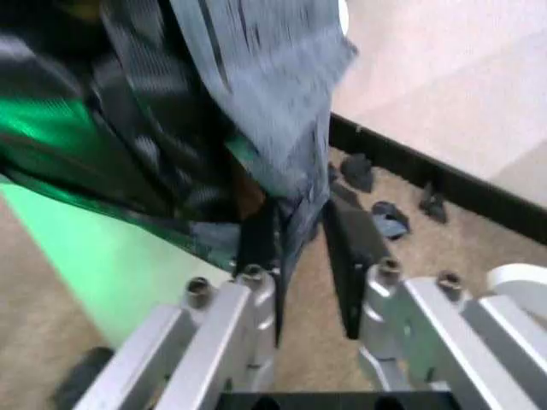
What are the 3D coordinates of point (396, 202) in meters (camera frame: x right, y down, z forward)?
(0.230, -0.007, 0.507)

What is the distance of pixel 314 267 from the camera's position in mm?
410

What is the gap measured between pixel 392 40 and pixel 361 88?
0.076m

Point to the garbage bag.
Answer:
(256, 110)

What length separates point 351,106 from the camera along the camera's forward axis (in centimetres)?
52.2

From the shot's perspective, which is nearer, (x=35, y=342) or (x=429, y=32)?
(x=35, y=342)

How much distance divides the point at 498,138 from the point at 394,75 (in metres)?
0.187

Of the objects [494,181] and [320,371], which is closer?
[320,371]

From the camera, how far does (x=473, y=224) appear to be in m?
0.508

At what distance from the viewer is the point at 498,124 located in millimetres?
445

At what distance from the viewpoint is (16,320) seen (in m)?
0.319

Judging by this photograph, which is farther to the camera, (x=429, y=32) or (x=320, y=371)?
(x=429, y=32)

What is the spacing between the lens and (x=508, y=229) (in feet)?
1.684

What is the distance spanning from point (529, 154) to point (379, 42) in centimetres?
28.0

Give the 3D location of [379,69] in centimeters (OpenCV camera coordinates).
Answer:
(18.6, -17.6, 47.3)

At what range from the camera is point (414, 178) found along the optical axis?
0.535m

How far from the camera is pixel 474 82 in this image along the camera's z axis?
430 millimetres

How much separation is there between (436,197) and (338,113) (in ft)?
0.710
